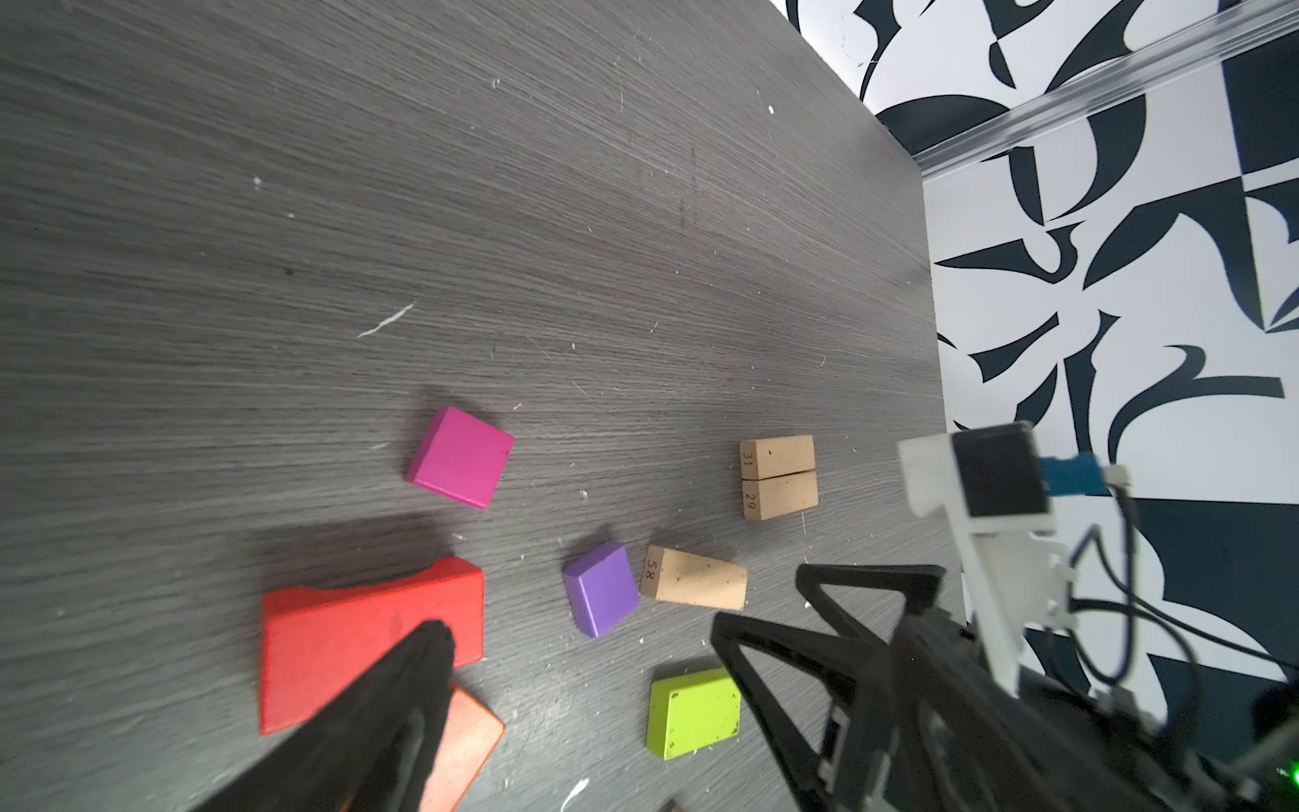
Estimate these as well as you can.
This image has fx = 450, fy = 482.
Taking the orange block at 471,734 as reference, does the lime green block at 697,700 lie to the right or left of it in the picture?
right
Relative to the orange block at 471,734, how far left/right, up/down and forward/back is the red block at 327,630, using the camera's directions? Answer in millimetres. Roughly is fine.
27 mm left / 54 mm up / 36 mm back
Which way, closer to the camera or farther from it, must the lime green block at 697,700 be carried to arrive at the red block at 327,630?
closer
On screen, must the lime green block at 697,700 move down or up to reach the magenta cube at 462,455?
up
Toward which side of the frame must the red block at 327,630 be moved to get to the purple cube at 602,593? Say left or right.
right
Is a gripper opening of 15 mm too small to fit around the purple cube at 602,593?
yep
Toward the lime green block at 697,700: must the magenta cube at 462,455 shift left or right in the frame?
right
